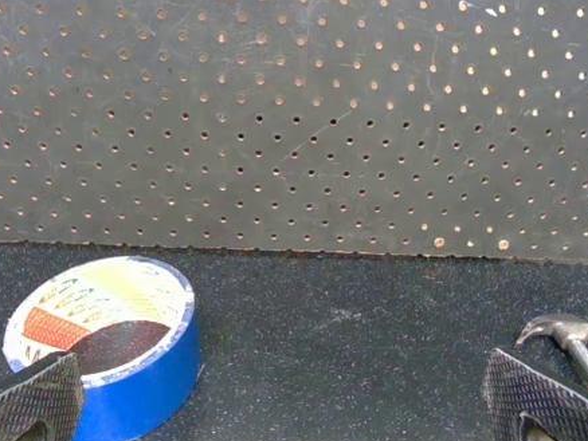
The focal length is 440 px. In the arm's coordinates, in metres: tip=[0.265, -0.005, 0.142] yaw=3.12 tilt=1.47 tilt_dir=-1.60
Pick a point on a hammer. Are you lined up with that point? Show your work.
Hammer: at (568, 327)
Going straight down, the gripper lands: below the picture
Error right in the picture ≈ 0.181 m
Error up in the picture ≈ 0.127 m
Picture right, in the arm's axes = (cos(yaw), sin(yaw)) = (cos(3.12), sin(3.12)) = (-1.000, 0.022)
Picture up, in the arm's axes = (-sin(yaw), cos(yaw)) = (-0.022, -1.000)
Move = error right × picture right + error up × picture up = 0.181 × (-1.000, 0.022) + 0.127 × (-0.022, -1.000) = (-0.184, -0.123) m
Goal = tip + move = (0.265, -0.005) + (-0.184, -0.123) = (0.081, -0.128) m
Length of the move = √((-0.184)² + (-0.123)²) = 0.221 m
Lined up (within 0.02 m)? 0.221 ≥ 0.02, so no
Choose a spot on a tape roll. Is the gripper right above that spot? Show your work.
Tape roll: at (108, 312)
Going straight down, the gripper lands: below the picture
Error right in the picture ≈ -0.105 m
Error up in the picture ≈ 0.126 m
Picture right, in the arm's axes = (cos(yaw), sin(yaw)) = (cos(3.12), sin(3.12)) = (-1.000, 0.022)
Picture up, in the arm's axes = (-sin(yaw), cos(yaw)) = (-0.022, -1.000)
Move = error right × picture right + error up × picture up = -0.105 × (-1.000, 0.022) + 0.126 × (-0.022, -1.000) = (0.102, -0.128) m
Goal = tip + move = (0.265, -0.005) + (0.102, -0.128) = (0.367, -0.133) m
Length of the move = √(0.102² + (-0.128)²) = 0.164 m
Lined up (within 0.02 m)? 0.164 ≥ 0.02, so no
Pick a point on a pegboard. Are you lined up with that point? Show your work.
Pegboard: at (449, 117)
Going straight down, the gripper lands: below the picture
Error right in the picture ≈ 0.111 m
Error up in the picture ≈ 0.228 m
Picture right, in the arm's axes = (cos(yaw), sin(yaw)) = (cos(3.12), sin(3.12)) = (-1.000, 0.022)
Picture up, in the arm's axes = (-sin(yaw), cos(yaw)) = (-0.022, -1.000)
Move = error right × picture right + error up × picture up = 0.111 × (-1.000, 0.022) + 0.228 × (-0.022, -1.000) = (-0.116, -0.226) m
Goal = tip + move = (0.265, -0.005) + (-0.116, -0.226) = (0.149, -0.231) m
Length of the move = √((-0.116)² + (-0.226)²) = 0.254 m
Lined up (within 0.02 m)? 0.254 ≥ 0.02, so no
